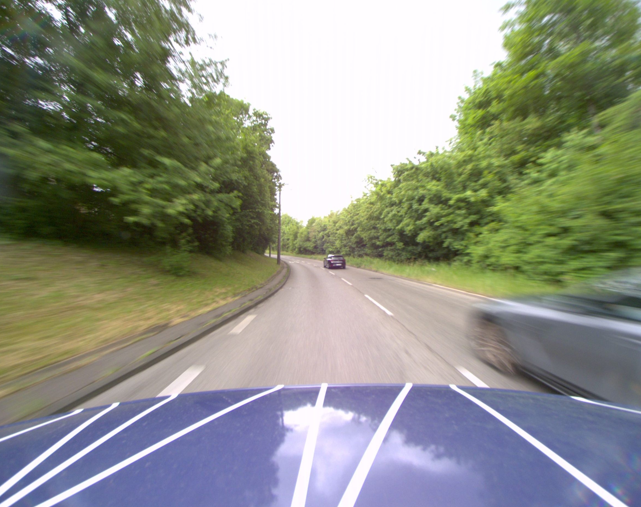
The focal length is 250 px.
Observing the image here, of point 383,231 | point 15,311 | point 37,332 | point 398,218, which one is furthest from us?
point 383,231

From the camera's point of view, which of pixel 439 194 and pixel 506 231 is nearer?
pixel 506 231

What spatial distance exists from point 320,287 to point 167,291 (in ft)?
21.5

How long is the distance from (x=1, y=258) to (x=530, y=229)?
14.3 meters

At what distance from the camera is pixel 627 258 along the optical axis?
525cm

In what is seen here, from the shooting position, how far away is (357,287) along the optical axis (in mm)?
11750

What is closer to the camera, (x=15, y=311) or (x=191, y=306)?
(x=15, y=311)

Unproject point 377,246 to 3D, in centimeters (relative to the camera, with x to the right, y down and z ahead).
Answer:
(596, -72, 2600)

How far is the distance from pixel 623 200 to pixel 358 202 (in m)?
28.3

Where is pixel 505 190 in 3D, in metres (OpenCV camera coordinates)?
(8.95, -3.03, 11.96)

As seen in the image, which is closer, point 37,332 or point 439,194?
point 37,332

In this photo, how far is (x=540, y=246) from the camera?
7298mm

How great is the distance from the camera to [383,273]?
17814mm

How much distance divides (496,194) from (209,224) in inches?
561

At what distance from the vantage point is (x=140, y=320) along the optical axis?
17.4 feet

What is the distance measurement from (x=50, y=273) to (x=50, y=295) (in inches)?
52.1

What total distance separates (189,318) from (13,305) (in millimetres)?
2938

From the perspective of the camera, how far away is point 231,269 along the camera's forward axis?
13.7 metres

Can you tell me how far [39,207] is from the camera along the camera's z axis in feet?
22.5

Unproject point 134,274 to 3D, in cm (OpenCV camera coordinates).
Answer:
(-573, 66, 780)

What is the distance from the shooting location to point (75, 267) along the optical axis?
691 centimetres

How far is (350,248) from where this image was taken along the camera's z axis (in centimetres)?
3462

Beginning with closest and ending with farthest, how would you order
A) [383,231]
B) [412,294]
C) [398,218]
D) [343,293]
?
[412,294], [343,293], [398,218], [383,231]
